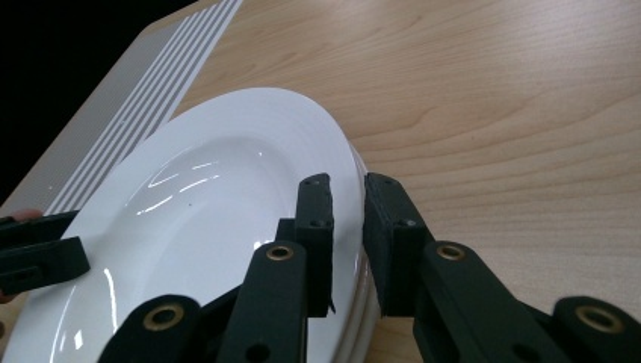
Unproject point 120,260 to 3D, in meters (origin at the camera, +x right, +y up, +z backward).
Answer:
(-0.124, -0.050, -0.203)

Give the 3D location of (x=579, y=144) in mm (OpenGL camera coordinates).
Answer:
(115, 16, -145)

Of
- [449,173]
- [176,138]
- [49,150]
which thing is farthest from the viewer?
[49,150]

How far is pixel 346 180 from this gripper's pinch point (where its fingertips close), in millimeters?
7

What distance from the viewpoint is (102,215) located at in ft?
0.70

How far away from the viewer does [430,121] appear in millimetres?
190

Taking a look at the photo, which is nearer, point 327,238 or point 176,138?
point 327,238

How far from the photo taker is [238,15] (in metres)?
0.44

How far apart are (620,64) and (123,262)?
290 mm

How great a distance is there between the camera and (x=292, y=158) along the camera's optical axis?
0.493ft

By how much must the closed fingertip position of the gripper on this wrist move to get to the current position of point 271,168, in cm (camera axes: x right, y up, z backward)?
(-3.5, 1.3, -6.2)

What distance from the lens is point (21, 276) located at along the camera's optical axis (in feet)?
0.57

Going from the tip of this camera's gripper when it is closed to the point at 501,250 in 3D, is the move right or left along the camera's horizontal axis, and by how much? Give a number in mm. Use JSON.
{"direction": "right", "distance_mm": 67}

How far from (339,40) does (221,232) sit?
0.633ft

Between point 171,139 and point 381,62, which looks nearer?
point 171,139

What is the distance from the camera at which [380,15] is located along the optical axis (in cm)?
27.4

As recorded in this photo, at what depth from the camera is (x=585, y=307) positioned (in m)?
0.06

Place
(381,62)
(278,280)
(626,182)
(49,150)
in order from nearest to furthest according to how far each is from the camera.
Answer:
1. (278,280)
2. (626,182)
3. (381,62)
4. (49,150)

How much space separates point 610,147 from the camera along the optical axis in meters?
0.14

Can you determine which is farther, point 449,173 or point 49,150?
point 49,150

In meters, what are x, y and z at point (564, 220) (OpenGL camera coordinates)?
(0.099, -0.016, -0.132)

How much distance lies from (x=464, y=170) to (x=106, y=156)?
39.6 cm

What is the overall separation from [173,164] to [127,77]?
0.41 metres

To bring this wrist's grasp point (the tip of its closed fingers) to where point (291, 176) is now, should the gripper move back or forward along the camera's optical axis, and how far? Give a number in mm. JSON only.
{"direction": "forward", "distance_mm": 45}

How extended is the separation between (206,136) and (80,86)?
1.19m

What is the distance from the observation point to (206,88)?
0.36m

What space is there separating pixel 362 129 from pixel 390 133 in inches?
0.83
